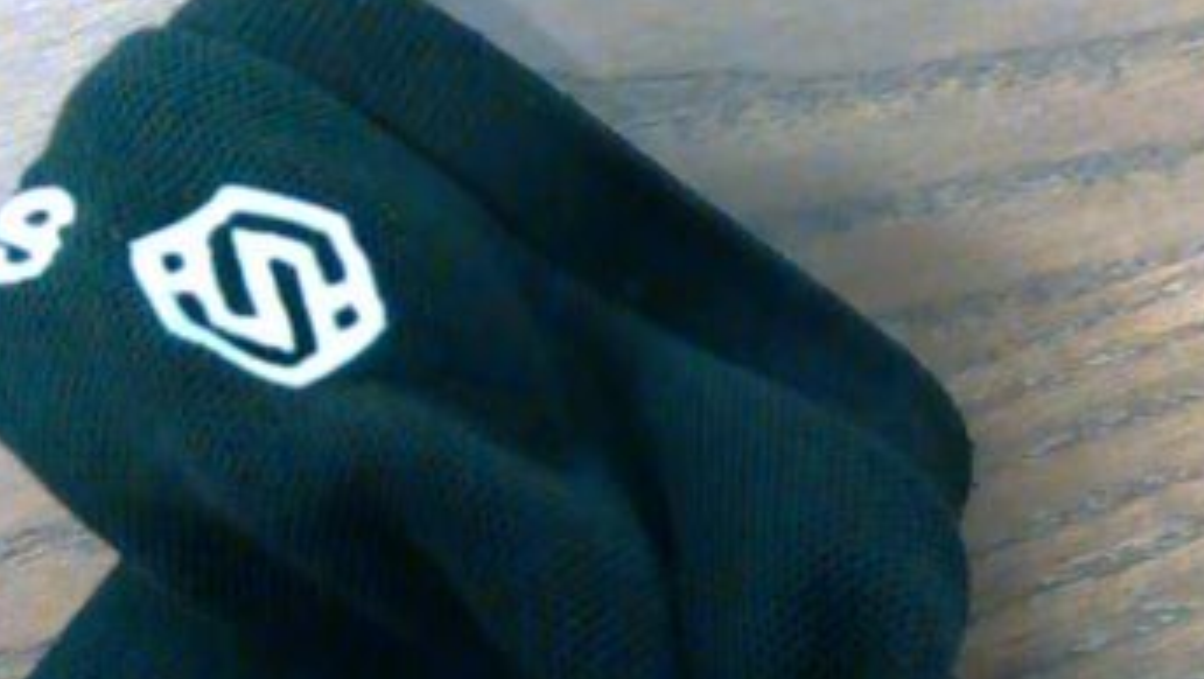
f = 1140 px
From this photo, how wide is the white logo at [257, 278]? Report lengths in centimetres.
1.7 centimetres

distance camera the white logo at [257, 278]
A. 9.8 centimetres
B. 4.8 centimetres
A. 9.8 centimetres

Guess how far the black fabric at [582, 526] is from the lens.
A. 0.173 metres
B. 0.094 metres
B. 0.094 metres

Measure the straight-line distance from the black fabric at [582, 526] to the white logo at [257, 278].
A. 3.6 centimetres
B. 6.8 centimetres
A. 3.6 centimetres

